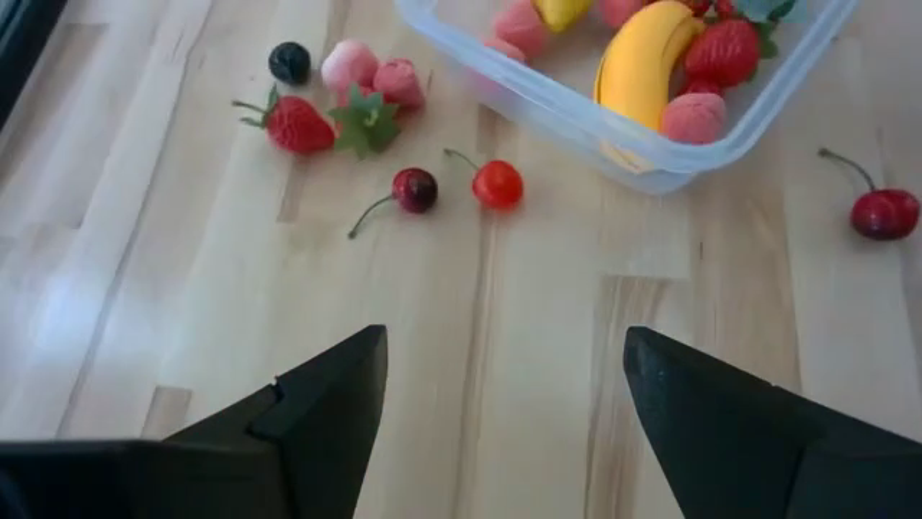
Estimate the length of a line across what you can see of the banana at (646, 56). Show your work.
True size ~ 3.1 cm
Edge pixels: (612, 41), (672, 68)
Size in the image = sqrt((672 - 612)**2 + (68 - 41)**2) = 66 px
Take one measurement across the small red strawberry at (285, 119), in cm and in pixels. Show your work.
True size ~ 2.7 cm
Edge pixels: (272, 139), (300, 98)
Size in the image = sqrt((300 - 272)**2 + (139 - 98)**2) = 50 px
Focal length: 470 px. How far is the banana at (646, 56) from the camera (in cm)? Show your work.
Distance from the camera = focal length * true size / size in the image = 470 * 3.1 / 66 = 22.1 cm
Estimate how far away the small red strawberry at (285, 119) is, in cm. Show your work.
Distance from the camera = focal length * true size / size in the image = 470 * 2.7 / 50 = 25.4 cm
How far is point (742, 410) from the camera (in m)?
0.067
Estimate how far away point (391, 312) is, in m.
0.234
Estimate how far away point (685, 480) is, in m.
0.083
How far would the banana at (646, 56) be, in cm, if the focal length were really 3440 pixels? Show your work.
Distance from the camera = focal length * true size / size in the image = 3440 * 3.1 / 66 = 161.6 cm
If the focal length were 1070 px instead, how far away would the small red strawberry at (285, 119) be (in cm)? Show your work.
Distance from the camera = focal length * true size / size in the image = 1070 * 2.7 / 50 = 57.8 cm
